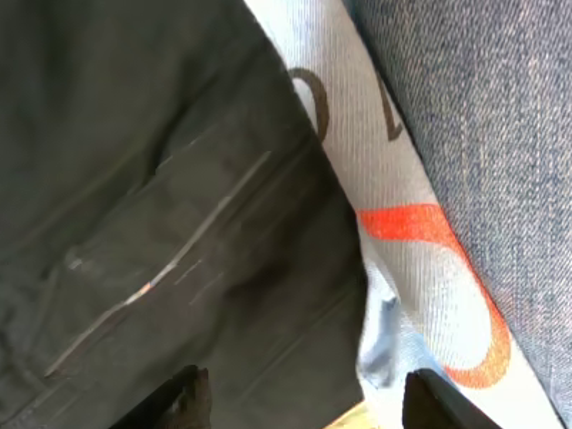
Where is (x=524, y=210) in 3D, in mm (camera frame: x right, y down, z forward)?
(46, -1, 86)

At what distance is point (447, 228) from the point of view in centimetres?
9.4

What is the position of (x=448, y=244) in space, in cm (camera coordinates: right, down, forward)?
(3.4, 0.6, 9.5)

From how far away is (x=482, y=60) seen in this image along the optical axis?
0.08m

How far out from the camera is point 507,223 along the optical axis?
0.290ft

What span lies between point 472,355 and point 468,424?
0.04 m

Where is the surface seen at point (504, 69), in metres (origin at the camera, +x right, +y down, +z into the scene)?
(0.036, -0.024, 0.076)

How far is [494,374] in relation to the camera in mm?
108

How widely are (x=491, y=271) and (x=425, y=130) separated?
0.03 m

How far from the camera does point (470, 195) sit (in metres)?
0.09

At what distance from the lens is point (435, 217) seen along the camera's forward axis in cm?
9.3

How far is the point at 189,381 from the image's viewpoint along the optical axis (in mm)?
84

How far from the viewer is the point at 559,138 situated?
0.260ft

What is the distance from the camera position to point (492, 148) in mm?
82
